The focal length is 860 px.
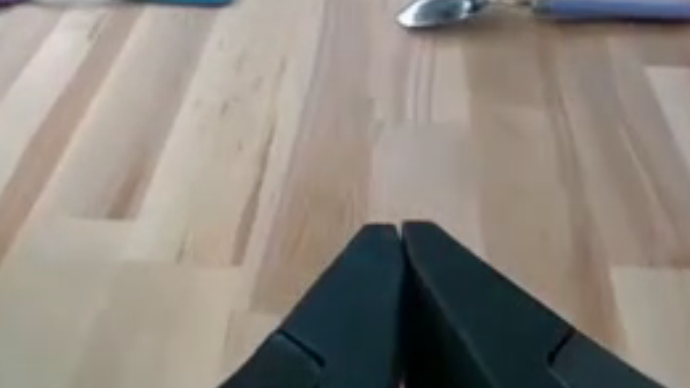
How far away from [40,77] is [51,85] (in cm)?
1.2

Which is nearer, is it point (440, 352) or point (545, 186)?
point (440, 352)

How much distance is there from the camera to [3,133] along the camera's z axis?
38.5cm

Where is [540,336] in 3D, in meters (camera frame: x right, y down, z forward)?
(0.017, 0.012, 0.075)

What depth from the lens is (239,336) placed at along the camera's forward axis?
0.957 ft

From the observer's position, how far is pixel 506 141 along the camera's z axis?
376 mm

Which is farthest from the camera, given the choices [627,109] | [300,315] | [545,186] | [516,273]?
[627,109]

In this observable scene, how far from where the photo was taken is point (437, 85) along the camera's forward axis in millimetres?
412

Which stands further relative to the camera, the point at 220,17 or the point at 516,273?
the point at 220,17

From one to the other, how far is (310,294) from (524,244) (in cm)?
25.2

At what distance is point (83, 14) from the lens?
47.3cm

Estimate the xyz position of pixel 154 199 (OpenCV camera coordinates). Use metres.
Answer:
(-0.077, 0.002, 0.347)

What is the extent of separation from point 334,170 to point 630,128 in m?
0.135

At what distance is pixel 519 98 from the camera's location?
40.3cm

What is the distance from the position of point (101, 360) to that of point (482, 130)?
0.191 metres

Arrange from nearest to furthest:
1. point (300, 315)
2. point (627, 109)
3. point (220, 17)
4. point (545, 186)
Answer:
point (300, 315) < point (545, 186) < point (627, 109) < point (220, 17)

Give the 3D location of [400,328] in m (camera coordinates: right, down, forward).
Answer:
(0.005, 0.012, 0.081)

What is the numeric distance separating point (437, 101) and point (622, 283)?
0.430 feet

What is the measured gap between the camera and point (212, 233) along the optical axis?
13.03 inches

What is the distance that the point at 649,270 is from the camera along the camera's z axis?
1.030 feet

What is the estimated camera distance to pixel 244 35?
452 mm

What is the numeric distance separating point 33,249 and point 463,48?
0.234 metres

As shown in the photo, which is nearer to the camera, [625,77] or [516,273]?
[516,273]
